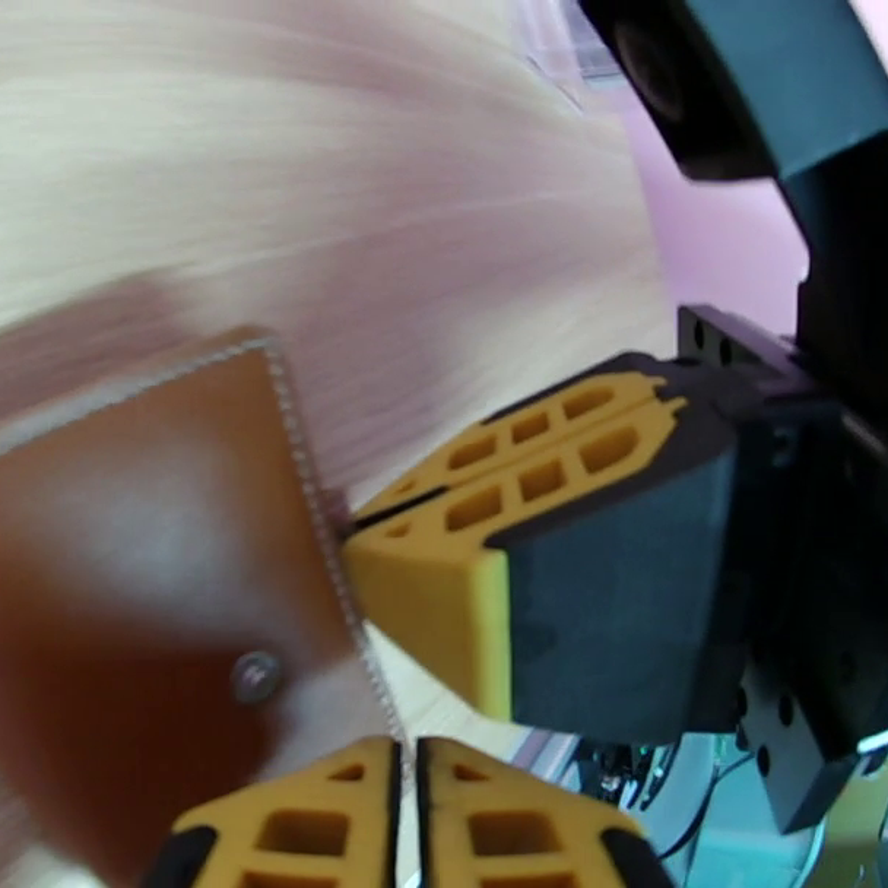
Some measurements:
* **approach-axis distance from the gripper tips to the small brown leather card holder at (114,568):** 0.6 cm
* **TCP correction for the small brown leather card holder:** 4.4 cm left and 3.3 cm up
